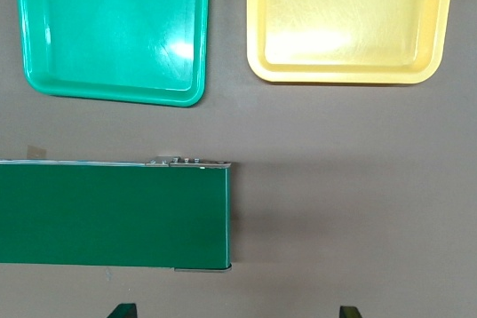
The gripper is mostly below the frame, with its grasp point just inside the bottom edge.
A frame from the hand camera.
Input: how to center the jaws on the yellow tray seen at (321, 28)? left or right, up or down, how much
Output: Go 9.5 centimeters to the right and 24.7 centimeters up.
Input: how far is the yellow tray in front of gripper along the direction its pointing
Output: The yellow tray: 34.6 centimeters.
